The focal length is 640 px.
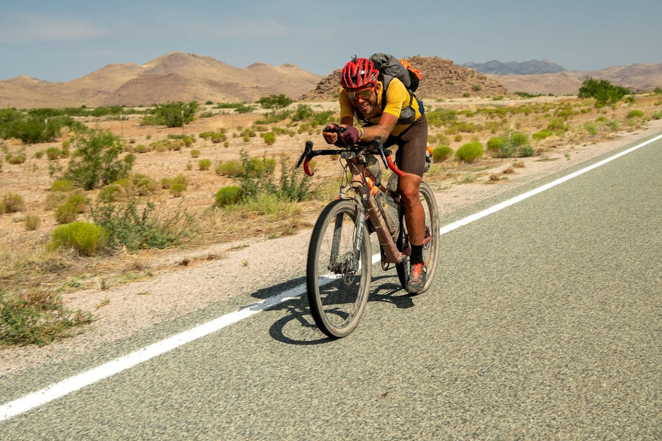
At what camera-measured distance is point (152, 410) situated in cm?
348

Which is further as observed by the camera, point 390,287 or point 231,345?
point 390,287

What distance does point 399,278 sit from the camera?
201 inches

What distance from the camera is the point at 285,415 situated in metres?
3.34

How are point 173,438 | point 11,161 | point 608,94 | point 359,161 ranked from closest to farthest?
point 173,438 < point 359,161 < point 11,161 < point 608,94

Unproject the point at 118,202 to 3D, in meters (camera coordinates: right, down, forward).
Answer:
(-4.86, -0.42, 14.86)

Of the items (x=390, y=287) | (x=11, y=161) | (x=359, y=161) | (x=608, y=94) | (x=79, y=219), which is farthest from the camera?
(x=608, y=94)

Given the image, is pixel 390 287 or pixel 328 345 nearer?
pixel 328 345

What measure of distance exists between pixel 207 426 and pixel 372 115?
251cm

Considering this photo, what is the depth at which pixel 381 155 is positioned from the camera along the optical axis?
4274 millimetres

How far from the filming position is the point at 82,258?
743 cm

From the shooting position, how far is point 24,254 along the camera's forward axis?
7861mm

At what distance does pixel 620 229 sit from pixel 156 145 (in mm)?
24869

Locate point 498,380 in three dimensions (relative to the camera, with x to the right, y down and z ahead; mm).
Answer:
(948, 902, 3580)

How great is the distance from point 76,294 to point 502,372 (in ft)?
12.8

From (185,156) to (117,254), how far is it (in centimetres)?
1848

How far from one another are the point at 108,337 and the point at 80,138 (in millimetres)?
15247

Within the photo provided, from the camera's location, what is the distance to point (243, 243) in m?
7.76

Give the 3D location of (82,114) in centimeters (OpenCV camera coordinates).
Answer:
(-2765, -1191, 7224)

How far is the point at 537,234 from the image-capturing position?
7106 mm

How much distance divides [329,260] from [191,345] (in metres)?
1.09

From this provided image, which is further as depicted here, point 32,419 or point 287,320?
point 287,320

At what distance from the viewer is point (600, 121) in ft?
88.7
